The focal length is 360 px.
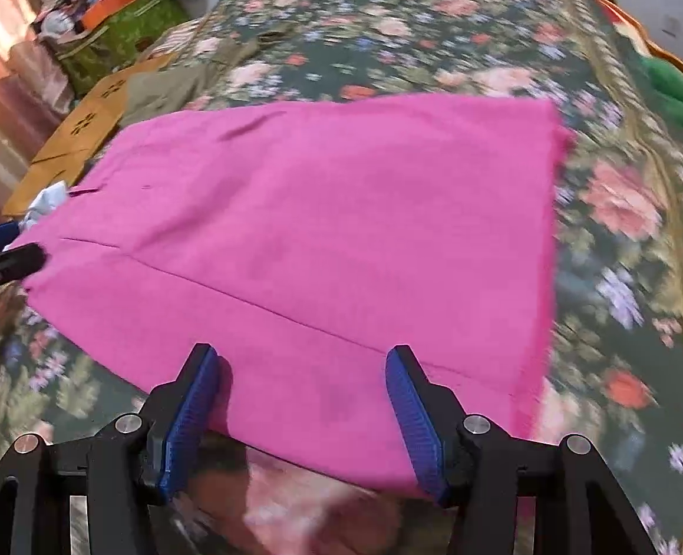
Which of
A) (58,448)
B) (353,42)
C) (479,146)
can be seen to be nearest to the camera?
(58,448)

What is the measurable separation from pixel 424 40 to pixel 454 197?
11.14 inches

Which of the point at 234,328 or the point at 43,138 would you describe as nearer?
the point at 234,328

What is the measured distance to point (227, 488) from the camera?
0.307 ft

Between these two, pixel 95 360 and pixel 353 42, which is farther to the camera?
pixel 353 42

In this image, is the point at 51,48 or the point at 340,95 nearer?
the point at 340,95

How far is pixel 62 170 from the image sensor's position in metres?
0.557

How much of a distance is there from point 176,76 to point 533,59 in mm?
533

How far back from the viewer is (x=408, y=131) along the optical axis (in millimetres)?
199

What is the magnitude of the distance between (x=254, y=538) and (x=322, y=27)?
17.64 inches

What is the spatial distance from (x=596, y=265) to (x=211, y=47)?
66.8 centimetres

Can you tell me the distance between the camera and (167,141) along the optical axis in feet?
0.762

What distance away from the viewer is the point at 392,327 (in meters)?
0.134

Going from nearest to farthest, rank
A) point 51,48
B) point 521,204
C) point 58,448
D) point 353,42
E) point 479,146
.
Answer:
point 58,448 → point 521,204 → point 479,146 → point 353,42 → point 51,48

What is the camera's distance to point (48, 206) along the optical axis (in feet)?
1.577

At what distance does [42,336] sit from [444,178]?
218mm

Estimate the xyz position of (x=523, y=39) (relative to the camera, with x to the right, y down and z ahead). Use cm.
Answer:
(21.0, -25.6, 30.1)

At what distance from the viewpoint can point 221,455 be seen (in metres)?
0.100

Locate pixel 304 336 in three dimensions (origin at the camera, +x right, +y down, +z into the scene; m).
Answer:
(-0.013, 0.021, 0.130)

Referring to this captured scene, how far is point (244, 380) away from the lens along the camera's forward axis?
0.116m

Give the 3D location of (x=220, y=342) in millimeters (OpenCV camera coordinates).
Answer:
(-43, 23, 124)

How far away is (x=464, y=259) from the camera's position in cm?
15.3
